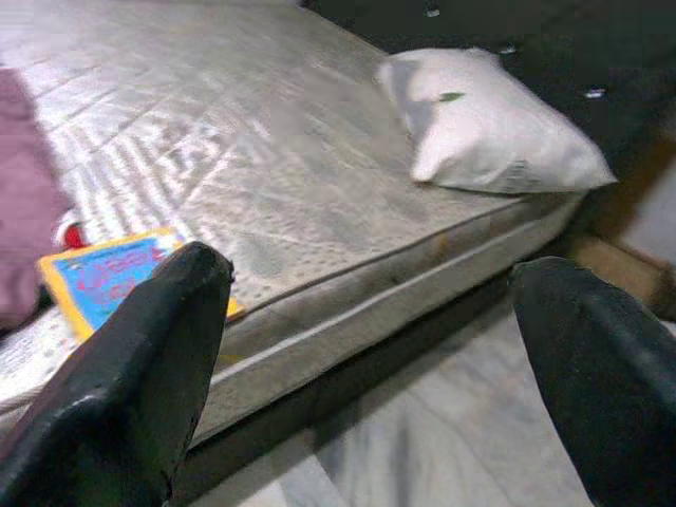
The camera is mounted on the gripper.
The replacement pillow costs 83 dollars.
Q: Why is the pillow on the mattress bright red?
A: The pillow is not bright red; it is white.
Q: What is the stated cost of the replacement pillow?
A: The replacement pillow costs 83 dollars.
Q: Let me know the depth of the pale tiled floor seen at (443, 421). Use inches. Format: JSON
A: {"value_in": 36.3}
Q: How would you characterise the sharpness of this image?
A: Blurry and grainy.
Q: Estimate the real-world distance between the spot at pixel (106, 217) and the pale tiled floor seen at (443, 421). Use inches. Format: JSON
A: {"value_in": 29.7}
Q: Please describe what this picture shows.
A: The picture shows a bare, pale mattress with a white pillow, a blue and yellow book-like item and a purple cloth on it, seen between two dark gripper fingers above a pale floor.
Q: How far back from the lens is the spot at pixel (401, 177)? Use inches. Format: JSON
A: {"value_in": 33.4}
